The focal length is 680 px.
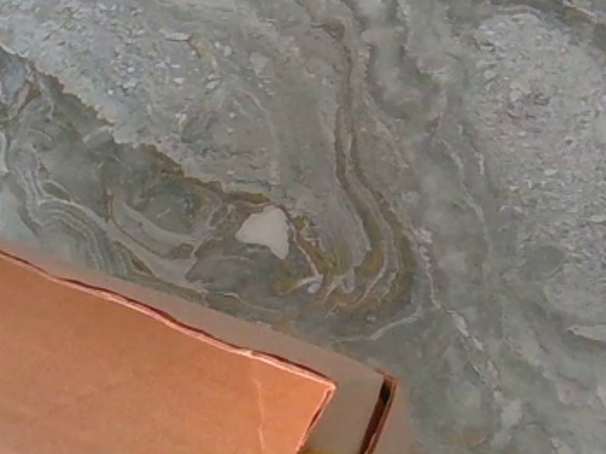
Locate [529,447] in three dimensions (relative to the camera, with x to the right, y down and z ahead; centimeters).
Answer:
(6.9, 6.7, 20.5)

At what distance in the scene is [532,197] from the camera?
0.235 m

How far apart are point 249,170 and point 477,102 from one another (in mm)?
89

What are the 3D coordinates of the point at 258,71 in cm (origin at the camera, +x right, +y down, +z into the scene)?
(-1.9, -6.4, 27.9)

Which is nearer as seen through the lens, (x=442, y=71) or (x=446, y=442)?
(x=446, y=442)

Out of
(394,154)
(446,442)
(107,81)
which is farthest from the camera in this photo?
(107,81)

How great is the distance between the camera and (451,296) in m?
0.228

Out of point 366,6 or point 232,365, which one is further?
point 366,6

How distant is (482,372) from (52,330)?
13.7 cm

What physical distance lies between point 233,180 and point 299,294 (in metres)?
0.054

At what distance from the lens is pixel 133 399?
129 millimetres

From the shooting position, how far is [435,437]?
212 mm

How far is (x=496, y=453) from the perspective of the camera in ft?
0.678

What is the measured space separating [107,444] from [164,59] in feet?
0.665

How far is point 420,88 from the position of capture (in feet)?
0.854

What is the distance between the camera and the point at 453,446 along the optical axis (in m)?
0.210

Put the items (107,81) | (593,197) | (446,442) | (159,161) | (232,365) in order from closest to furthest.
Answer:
(232,365) → (446,442) → (593,197) → (159,161) → (107,81)

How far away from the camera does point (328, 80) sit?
0.888 ft

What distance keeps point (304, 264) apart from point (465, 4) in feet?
0.406

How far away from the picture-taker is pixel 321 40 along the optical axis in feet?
0.914

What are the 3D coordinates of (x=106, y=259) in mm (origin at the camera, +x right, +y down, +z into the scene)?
(-77, 13, 260)

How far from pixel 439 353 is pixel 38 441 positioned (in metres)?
0.134

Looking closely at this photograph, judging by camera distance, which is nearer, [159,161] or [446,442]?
[446,442]
